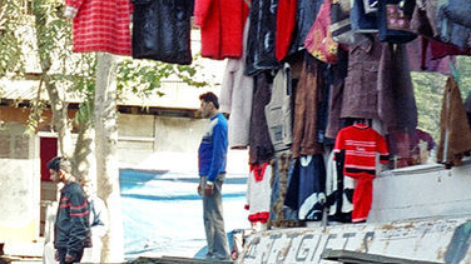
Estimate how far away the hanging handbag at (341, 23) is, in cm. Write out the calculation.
Opposite edges: (338, 2), (343, 45)
Physical size ≈ 33.7 cm
Size in the image = √((343 − 338)² + (45 − 2)²) = 43 px
Focal length ≈ 1270 px
Depth = focal length × physical size ÷ size in the image = 1270 × 33.7 ÷ 43 = 995.3 cm
